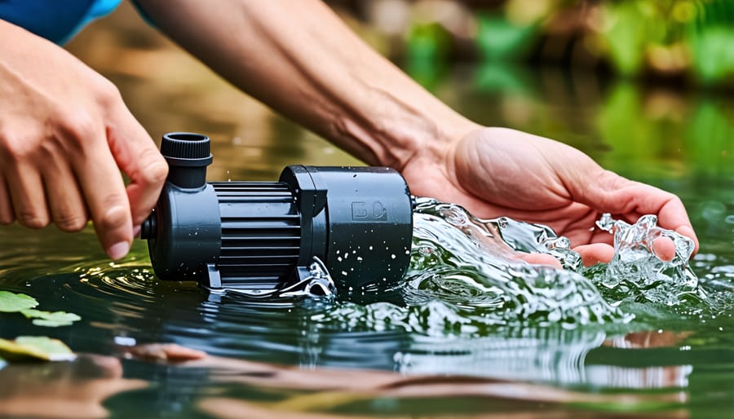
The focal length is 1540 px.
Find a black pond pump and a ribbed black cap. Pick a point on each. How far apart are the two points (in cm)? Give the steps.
Black pond pump: pixel (276, 223), depth ≈ 96.4 cm
Ribbed black cap: pixel (186, 145), depth ≈ 94.2 cm
Offset across the image ≈ 7.2 cm
Depth offset = 96.4 - 94.2 = 2.2 cm
Total distance = √(offset across the image² + depth offset²) = √(7.2² + 2.2²) = 7.5 cm
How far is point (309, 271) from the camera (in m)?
0.973
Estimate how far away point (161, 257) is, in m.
0.952
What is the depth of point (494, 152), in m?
1.133
